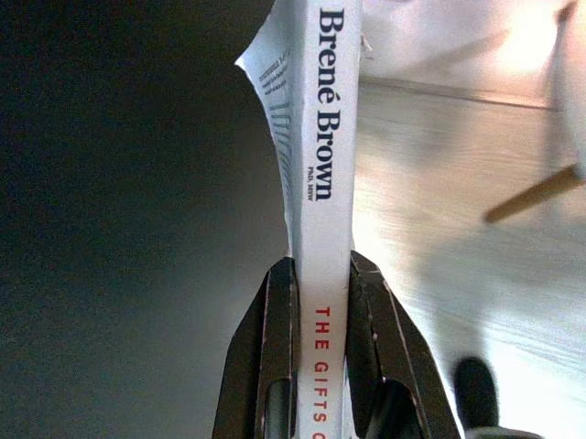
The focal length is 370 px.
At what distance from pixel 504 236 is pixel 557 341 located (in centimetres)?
17.1

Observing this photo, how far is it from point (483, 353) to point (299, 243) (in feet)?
2.031

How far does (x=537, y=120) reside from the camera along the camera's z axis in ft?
1.945

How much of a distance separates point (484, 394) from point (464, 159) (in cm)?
37.8

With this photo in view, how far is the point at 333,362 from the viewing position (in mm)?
93

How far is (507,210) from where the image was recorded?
59.5 centimetres

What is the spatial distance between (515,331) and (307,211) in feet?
2.055

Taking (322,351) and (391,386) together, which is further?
(322,351)

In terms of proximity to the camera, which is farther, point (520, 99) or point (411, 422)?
point (520, 99)

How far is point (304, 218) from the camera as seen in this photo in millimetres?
79

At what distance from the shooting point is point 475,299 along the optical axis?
59.8cm

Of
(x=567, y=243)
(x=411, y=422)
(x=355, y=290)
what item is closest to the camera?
(x=411, y=422)

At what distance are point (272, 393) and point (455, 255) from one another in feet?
2.011

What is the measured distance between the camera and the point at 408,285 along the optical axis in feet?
2.080

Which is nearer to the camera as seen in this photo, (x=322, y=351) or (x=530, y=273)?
(x=322, y=351)

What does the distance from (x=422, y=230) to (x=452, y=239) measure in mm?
50

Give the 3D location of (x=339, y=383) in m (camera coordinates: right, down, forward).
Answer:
(0.012, 0.043, 0.096)

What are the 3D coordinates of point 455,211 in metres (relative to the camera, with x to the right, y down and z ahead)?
(0.270, -0.010, 0.623)

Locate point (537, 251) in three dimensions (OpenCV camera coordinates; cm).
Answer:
(37.7, 5.2, 57.5)

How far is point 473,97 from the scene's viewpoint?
24.96 inches

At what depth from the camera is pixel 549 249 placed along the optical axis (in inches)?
22.43

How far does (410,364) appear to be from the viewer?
0.067 meters

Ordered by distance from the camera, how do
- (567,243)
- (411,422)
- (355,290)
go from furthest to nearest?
1. (567,243)
2. (355,290)
3. (411,422)
